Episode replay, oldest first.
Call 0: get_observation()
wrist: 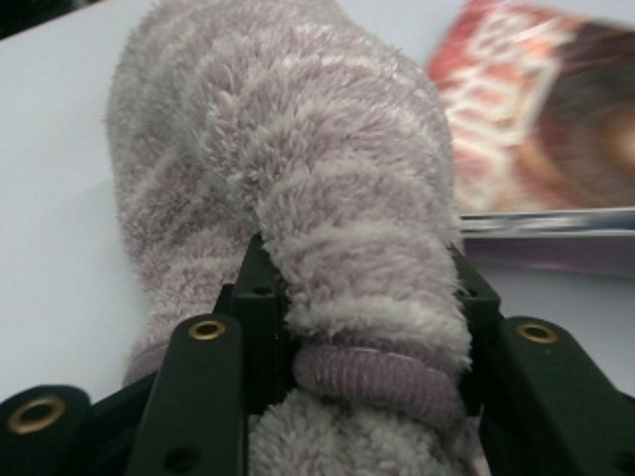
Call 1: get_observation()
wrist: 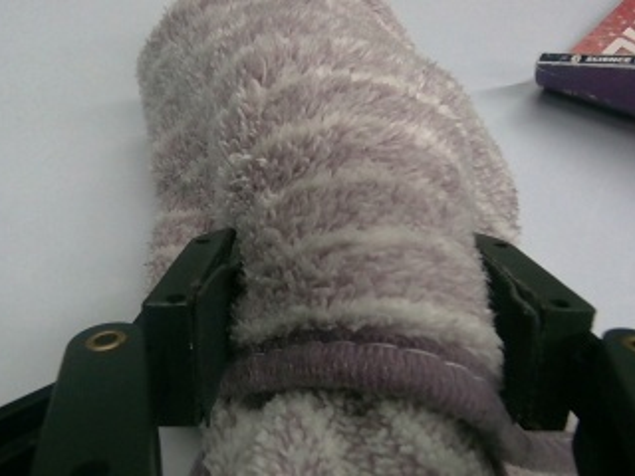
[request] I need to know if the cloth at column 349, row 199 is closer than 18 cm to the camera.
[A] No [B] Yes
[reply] B
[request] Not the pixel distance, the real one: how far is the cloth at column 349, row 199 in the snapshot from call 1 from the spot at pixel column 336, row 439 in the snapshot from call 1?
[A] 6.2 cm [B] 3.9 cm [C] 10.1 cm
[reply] B
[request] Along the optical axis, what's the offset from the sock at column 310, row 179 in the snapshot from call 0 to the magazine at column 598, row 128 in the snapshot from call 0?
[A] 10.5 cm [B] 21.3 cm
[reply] A
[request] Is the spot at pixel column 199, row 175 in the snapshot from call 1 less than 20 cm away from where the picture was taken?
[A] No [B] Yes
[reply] B
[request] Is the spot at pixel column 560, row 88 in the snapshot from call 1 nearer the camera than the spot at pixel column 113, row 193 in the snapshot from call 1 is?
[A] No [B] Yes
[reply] A
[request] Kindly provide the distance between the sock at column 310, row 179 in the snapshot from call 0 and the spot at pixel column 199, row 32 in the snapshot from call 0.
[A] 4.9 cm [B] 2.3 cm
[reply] A
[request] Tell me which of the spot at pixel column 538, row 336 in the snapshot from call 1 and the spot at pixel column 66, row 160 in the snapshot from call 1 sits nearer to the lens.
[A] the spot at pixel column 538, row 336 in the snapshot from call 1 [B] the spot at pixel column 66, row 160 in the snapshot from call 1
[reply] A
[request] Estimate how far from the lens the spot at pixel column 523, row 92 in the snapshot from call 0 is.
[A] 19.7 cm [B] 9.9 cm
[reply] A
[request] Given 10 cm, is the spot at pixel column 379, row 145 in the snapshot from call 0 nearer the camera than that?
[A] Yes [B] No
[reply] A
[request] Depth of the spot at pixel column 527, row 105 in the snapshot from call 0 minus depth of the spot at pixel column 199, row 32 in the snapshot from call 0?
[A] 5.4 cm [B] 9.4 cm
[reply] B
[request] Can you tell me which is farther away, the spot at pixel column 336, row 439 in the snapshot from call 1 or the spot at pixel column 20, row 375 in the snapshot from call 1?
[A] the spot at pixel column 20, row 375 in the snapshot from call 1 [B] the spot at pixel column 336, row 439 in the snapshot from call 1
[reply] A
